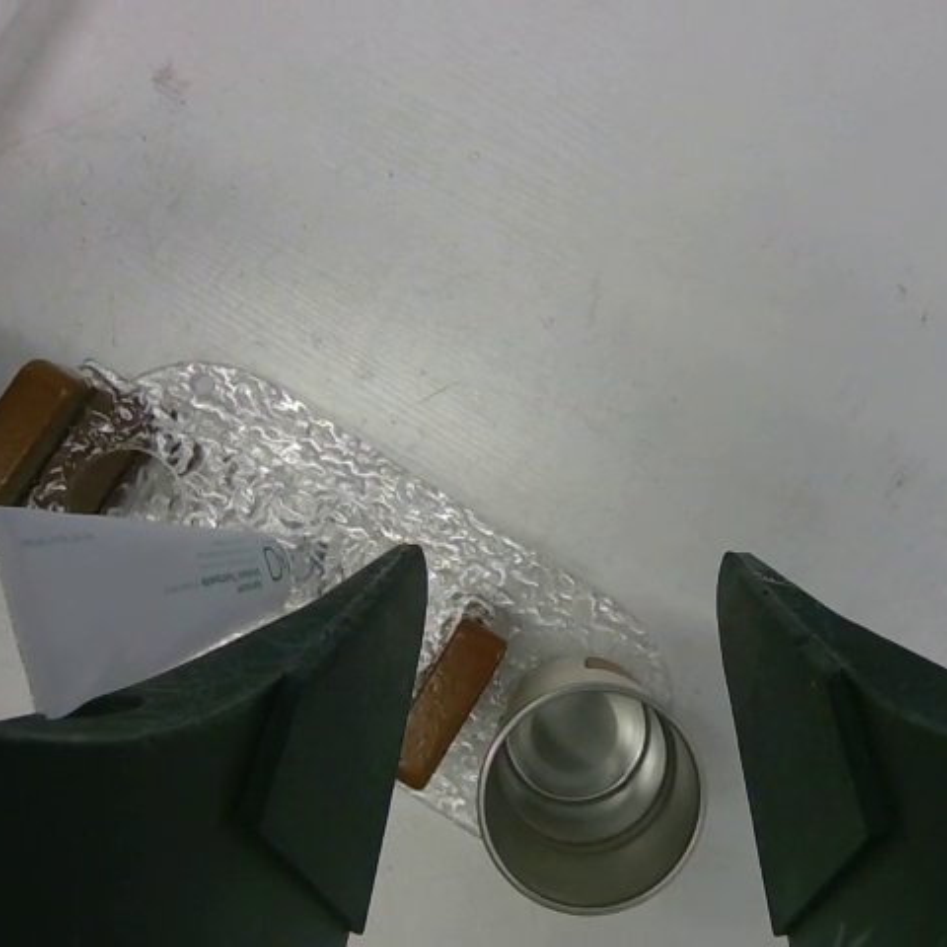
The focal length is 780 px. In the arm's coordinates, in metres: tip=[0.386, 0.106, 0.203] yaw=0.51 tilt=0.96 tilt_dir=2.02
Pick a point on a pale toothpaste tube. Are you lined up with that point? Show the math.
Pale toothpaste tube: pixel (117, 600)
Spot straight below the gripper: (535, 551)
Error right in the picture ≈ -0.102 m
Error up in the picture ≈ -0.009 m
Picture right, in the arm's axes = (cos(yaw), sin(yaw)) = (cos(0.51), sin(0.51)) = (0.873, 0.488)
Picture up, in the arm's axes = (-sin(yaw), cos(yaw)) = (-0.488, 0.873)
Move = error right × picture right + error up × picture up = -0.102 × (0.873, 0.488) + (-0.009) × (-0.488, 0.873) = (-0.085, -0.058) m
Target = tip + move = (0.386, 0.106) + (-0.085, -0.058) = (0.301, 0.048) m
Distance to move = √((-0.085)² + (-0.058)²) = 0.103 m
Lined up (within 0.02 m)? 0.103 ≥ 0.02, so no
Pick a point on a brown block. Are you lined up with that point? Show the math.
Brown block: pixel (16, 438)
Spot straight below the gripper: (535, 551)
Error right in the picture ≈ -0.175 m
Error up in the picture ≈ 0.037 m
Picture right, in the arm's axes = (cos(yaw), sin(yaw)) = (cos(0.51), sin(0.51)) = (0.873, 0.488)
Picture up, in the arm's axes = (-sin(yaw), cos(yaw)) = (-0.488, 0.873)
Move = error right × picture right + error up × picture up = -0.175 × (0.873, 0.488) + 0.037 × (-0.488, 0.873) = (-0.171, -0.053) m
Target = tip + move = (0.386, 0.106) + (-0.171, -0.053) = (0.215, 0.053) m
Distance to move = √((-0.171)² + (-0.053)²) = 0.179 m
Lined up (within 0.02 m)? 0.179 ≥ 0.02, so no
